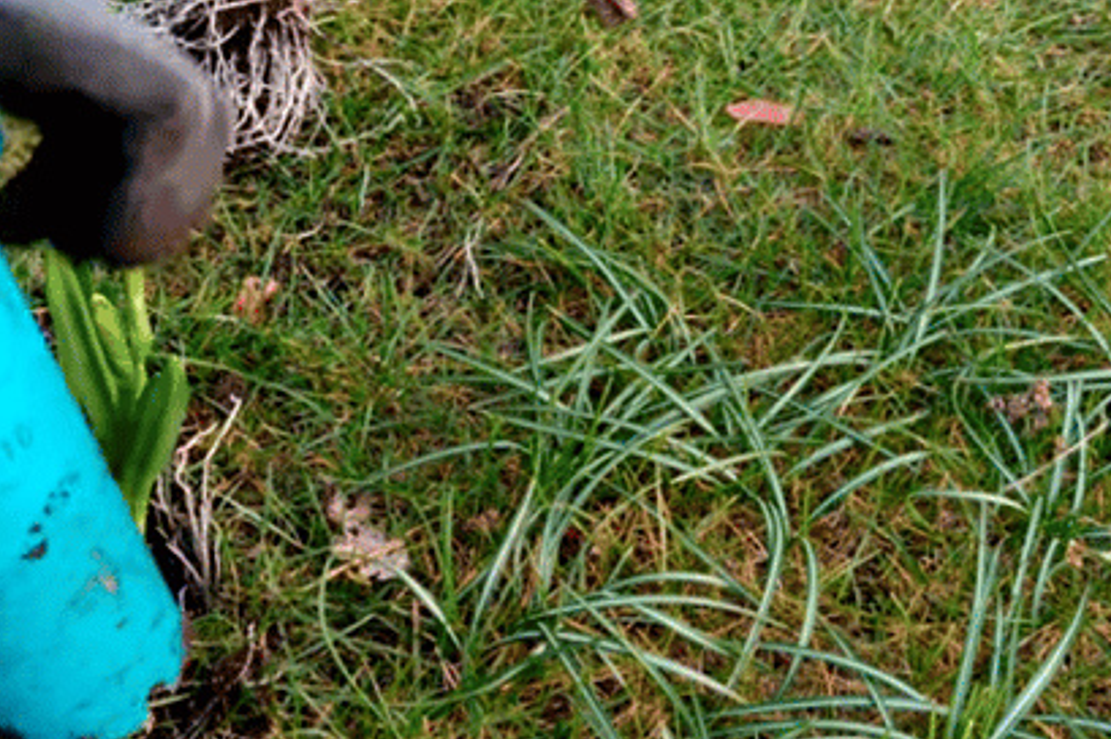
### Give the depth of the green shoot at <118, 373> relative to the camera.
Around 632 mm

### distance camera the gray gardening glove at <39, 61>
Around 498 mm

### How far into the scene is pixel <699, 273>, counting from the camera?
Around 765 mm

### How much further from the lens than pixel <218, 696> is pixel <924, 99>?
Around 191 mm

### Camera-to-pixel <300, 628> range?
Around 666 mm

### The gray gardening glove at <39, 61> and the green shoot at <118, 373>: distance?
Around 151 mm

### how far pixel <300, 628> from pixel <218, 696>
Around 33 mm

